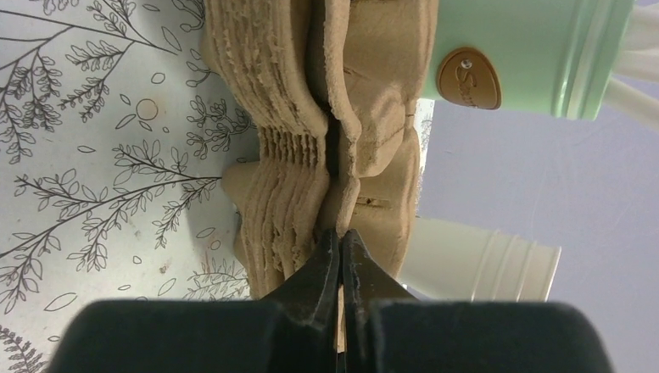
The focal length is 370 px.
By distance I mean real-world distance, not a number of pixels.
Operator: If I drew a straight line from point [194, 138] to point [114, 153], how long would it be?
Robot: Straight line: 37 millimeters.
Operator: Depth reading at point [375, 290]?
Robot: Roughly 85 millimeters.
Operator: What depth does the camera see point [114, 153] at?
Robot: Roughly 147 millimeters.
